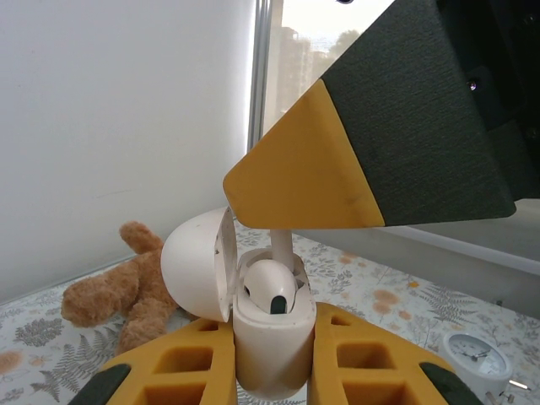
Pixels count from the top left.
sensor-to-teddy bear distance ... 18 inches
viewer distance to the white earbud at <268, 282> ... 3 inches
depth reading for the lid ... 3 inches
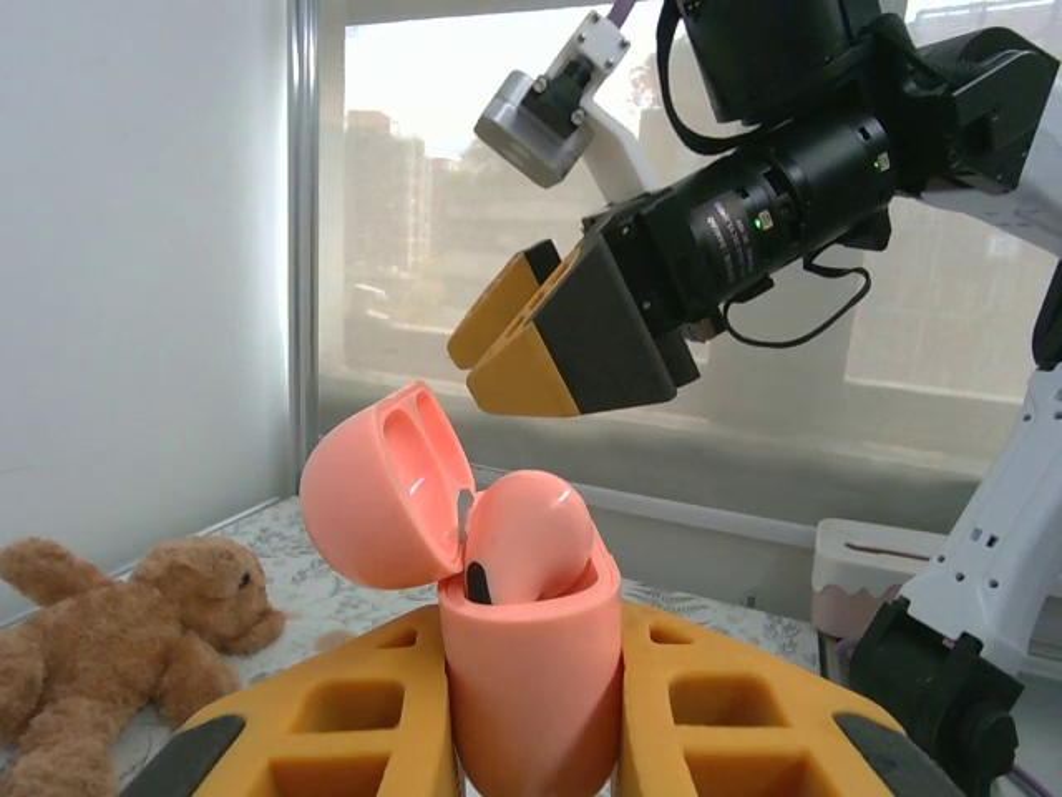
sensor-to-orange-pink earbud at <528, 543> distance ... 3 inches
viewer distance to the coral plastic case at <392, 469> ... 3 inches
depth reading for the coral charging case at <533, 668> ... 3 inches
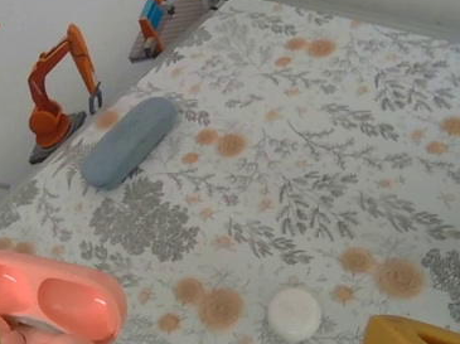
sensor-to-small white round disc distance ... 18 inches
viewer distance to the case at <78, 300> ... 6 inches
